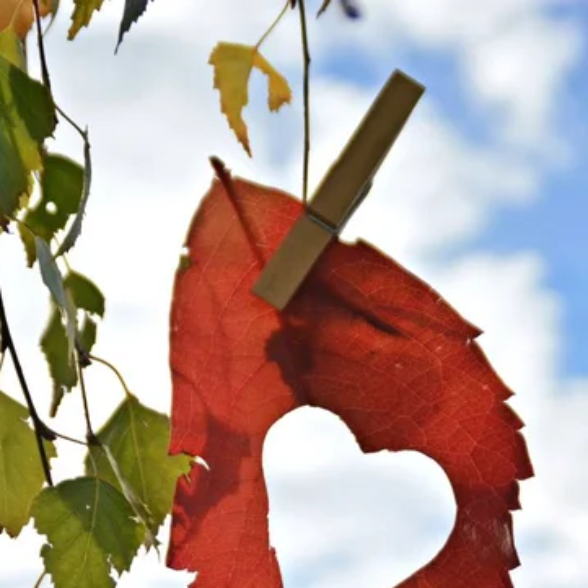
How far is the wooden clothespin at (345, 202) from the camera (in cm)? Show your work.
Endpoints: (415, 80), (267, 303)
Real size ≈ 5.7 cm
Size in pixels = √((415 - 267)² + (303 - 80)²) = 268 px
Focal length ≈ 2700 px
Distance from the camera = focal length × real size / size in pixels = 2700 × 5.7 / 268 = 57.4 cm
